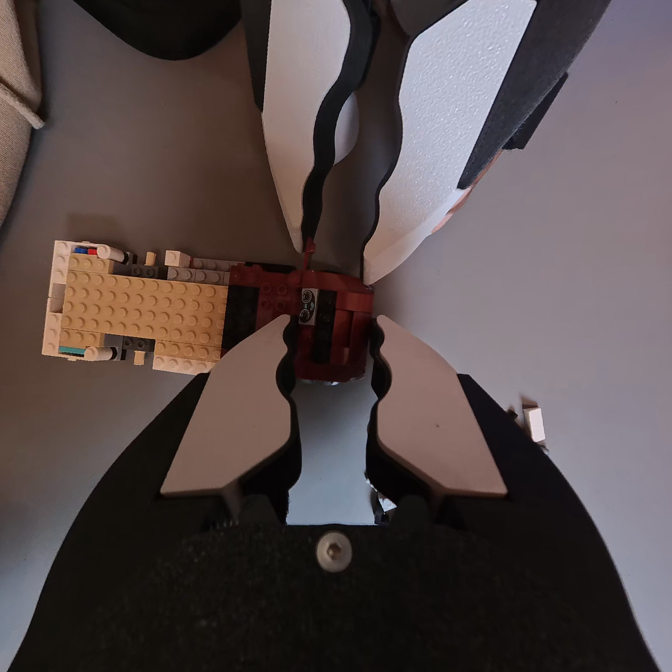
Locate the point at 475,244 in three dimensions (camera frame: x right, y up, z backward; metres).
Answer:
(0.075, 0.049, -0.164)

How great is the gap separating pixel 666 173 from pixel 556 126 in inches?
2.28

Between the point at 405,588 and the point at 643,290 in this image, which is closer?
the point at 405,588

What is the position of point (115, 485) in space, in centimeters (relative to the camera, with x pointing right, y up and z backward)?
(-4.6, -3.1, -6.2)

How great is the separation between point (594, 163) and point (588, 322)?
8.2 cm

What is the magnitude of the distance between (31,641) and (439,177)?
0.435ft

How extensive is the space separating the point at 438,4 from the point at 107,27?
19.8 centimetres

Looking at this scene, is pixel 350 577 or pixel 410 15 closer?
pixel 350 577

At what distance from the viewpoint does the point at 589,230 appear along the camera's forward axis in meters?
0.158

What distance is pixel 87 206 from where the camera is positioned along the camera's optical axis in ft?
0.618

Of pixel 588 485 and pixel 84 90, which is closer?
pixel 588 485

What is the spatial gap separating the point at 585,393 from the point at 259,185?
210 mm

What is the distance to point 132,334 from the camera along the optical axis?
0.162 metres

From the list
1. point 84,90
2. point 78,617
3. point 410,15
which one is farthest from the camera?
point 84,90

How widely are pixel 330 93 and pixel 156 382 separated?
172mm

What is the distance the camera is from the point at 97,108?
7.45 inches

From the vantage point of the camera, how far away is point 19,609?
0.185m

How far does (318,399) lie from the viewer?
17.0 cm

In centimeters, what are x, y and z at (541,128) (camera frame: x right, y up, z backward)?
(10.8, 10.9, -16.1)

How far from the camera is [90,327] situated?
163 mm

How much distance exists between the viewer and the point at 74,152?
0.190 meters

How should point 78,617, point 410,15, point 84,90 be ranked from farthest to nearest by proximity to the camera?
point 84,90 > point 410,15 > point 78,617

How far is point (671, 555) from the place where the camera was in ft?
0.489
